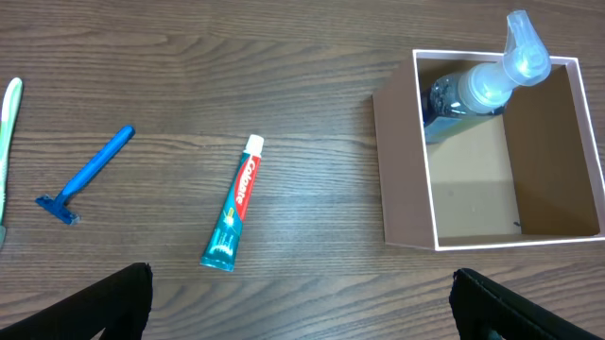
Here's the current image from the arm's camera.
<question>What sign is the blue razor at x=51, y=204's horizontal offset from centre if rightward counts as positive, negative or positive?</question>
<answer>Negative</answer>
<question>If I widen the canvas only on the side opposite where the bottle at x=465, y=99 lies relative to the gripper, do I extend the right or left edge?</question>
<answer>Left</answer>
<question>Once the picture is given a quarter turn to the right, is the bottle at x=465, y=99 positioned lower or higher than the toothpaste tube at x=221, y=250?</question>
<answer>Lower</answer>
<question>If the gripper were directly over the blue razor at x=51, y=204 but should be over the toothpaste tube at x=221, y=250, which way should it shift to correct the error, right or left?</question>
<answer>Right</answer>
